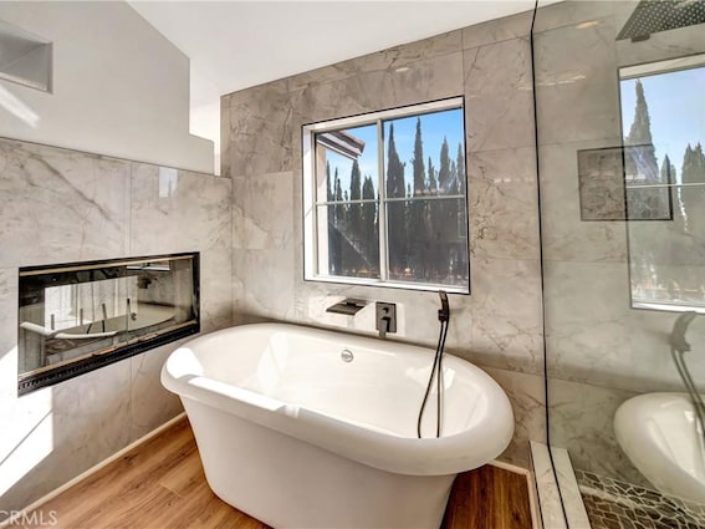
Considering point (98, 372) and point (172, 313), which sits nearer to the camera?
point (98, 372)

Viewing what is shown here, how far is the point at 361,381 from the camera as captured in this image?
1.78 meters

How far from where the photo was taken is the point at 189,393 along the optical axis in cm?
124

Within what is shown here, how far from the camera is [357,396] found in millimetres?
1789

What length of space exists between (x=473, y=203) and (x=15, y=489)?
8.48ft

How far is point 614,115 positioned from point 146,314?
8.72 feet

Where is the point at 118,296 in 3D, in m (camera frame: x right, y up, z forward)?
(-1.42, -0.20, 1.77)

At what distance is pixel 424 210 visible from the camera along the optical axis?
1.94 m

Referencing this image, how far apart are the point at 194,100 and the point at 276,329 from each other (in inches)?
80.3

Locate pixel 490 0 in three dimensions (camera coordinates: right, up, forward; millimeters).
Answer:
(684, 1312, 1489)

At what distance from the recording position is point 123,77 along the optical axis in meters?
1.76

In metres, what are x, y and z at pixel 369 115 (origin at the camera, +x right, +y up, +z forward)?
(0.11, 1.00, 1.99)

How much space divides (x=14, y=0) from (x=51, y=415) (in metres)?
1.97

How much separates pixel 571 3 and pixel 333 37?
4.01ft

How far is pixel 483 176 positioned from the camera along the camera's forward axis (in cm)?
165

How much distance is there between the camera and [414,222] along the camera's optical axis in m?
1.97

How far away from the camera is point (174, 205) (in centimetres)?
196

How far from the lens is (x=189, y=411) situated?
136cm

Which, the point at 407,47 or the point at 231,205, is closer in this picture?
the point at 407,47

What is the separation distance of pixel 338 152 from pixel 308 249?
0.78 meters

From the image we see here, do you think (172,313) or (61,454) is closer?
(61,454)

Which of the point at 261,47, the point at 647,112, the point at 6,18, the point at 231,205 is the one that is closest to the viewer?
the point at 647,112

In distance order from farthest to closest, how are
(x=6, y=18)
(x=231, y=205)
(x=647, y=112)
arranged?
1. (x=231, y=205)
2. (x=6, y=18)
3. (x=647, y=112)
